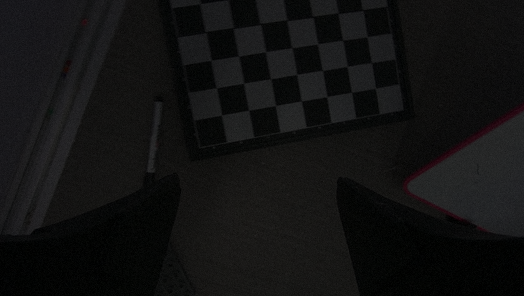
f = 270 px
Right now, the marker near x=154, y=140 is 241 millimeters from the gripper tips.
